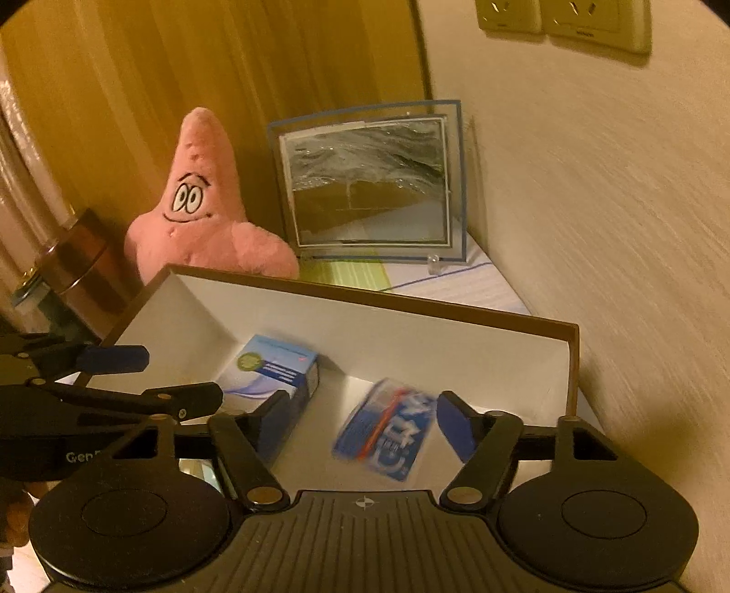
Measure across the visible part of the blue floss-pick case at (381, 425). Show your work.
Physical size: about 5.7 cm
Edges: (352, 412), (422, 443)
Size in pixels = sqrt((422 - 352)^2 + (443 - 412)^2) = 77 px
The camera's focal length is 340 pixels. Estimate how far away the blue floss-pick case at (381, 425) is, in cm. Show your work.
Distance from the camera = focal length * physical size / size in pixels = 340 * 5.7 / 77 = 25.2 cm
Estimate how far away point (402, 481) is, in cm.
23.0
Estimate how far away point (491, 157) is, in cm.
29.2
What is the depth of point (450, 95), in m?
0.31
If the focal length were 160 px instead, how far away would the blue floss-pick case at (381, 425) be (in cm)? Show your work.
Distance from the camera = focal length * physical size / size in pixels = 160 * 5.7 / 77 = 11.8 cm
